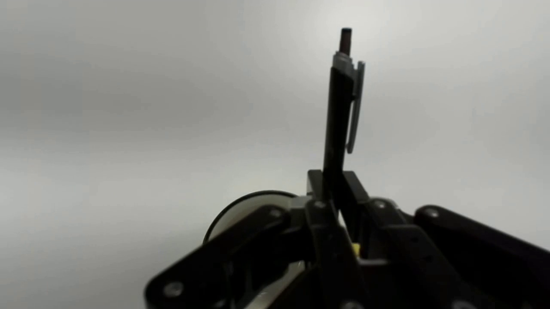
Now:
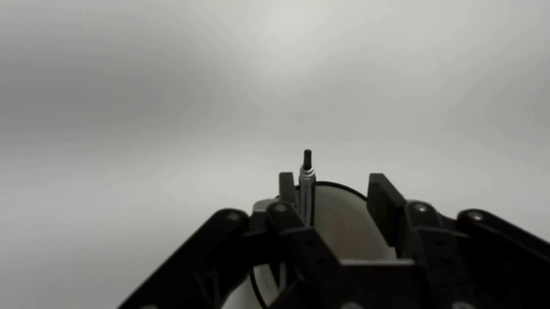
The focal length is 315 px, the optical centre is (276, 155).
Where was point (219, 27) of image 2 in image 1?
[265, 15]
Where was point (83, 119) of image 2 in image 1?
[117, 70]
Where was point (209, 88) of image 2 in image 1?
[236, 71]
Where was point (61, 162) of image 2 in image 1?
[89, 102]
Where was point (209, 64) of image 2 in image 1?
[243, 48]
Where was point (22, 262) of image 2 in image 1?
[36, 178]
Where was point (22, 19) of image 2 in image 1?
out of view
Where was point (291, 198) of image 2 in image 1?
on the gripper
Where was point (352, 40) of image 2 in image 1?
[391, 60]
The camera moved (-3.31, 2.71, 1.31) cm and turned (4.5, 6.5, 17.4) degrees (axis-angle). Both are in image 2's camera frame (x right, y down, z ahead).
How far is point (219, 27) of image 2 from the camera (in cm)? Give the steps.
Same point in image 1: (265, 15)
Lens distortion: small
Without the rotation = (265, 15) rotated by (-4.5, -6.5, -17.4) degrees = (193, 56)
Parallax in y = 56 - 27 = 29 px
Pixels from centre = 56 - 155 = -99 px
Depth = (focal length * move down - pixels from centre * move ahead) / parallax = (315 * 2.71 - (-99) * 1.31) / 29 = (853.65 - (-129.69)) / 29 = 983.34 / 29 = 33.9 cm
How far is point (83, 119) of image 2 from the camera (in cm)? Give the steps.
Same point in image 1: (117, 70)
Lens distortion: small
Without the rotation = (117, 70) rotated by (-4.5, -6.5, -17.4) degrees = (56, 150)
Parallax in y = 150 - 119 = 31 px
Pixels from centre = 150 - 155 = -5 px
Depth = (focal length * move down - pixels from centre * move ahead) / parallax = (315 * 2.71 - (-5) * 1.31) / 31 = (853.65 - (-6.55)) / 31 = 860.2 / 31 = 27.7 cm
